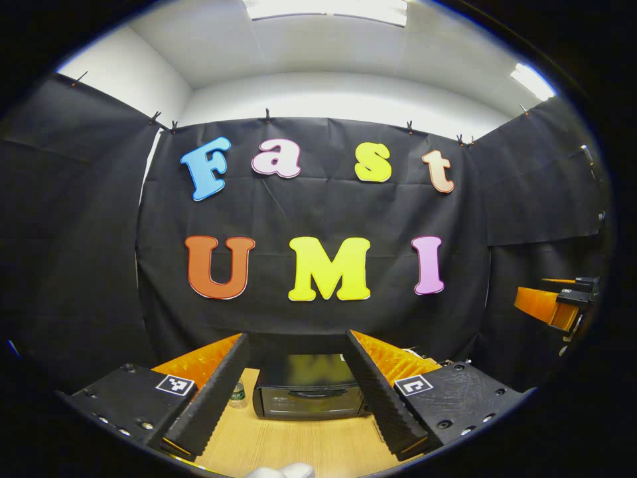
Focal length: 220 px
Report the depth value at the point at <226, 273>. About 78 centimeters.
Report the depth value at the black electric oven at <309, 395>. About 35 centimeters.
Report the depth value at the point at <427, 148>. About 96 centimeters.
